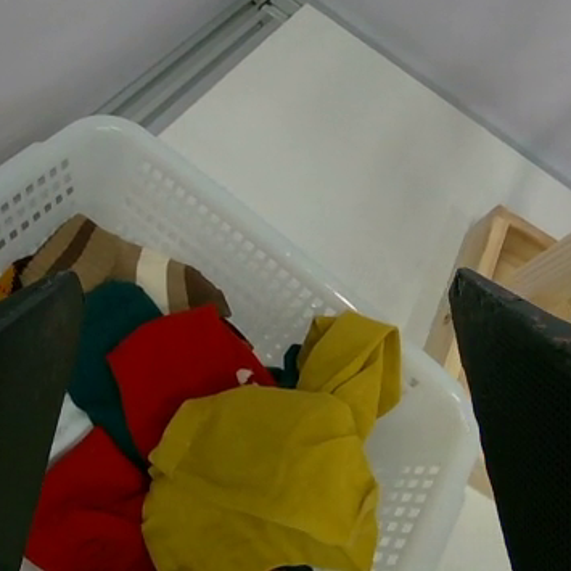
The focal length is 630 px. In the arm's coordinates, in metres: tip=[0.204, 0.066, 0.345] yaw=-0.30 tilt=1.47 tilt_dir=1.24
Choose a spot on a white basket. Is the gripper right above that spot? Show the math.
White basket: at (103, 168)
Spot straight below the gripper: (119, 488)
Offset right in the picture ≈ -0.040 m
Offset up in the picture ≈ 0.210 m
Picture right, in the arm's axes = (cos(yaw), sin(yaw)) = (cos(-0.30), sin(-0.30)) = (0.955, -0.296)
Picture up, in the arm's axes = (-sin(yaw), cos(yaw)) = (0.296, 0.955)
Move = offset right × picture right + offset up × picture up = -0.040 × (0.955, -0.296) + 0.210 × (0.296, 0.955) = (0.024, 0.212) m
Target = tip + move = (0.204, 0.066) + (0.024, 0.212) = (0.228, 0.278) m
Length of the move = √(0.024² + 0.212²) = 0.213 m
Lined up (within 0.02 m)? 0.213 ≥ 0.02, so no
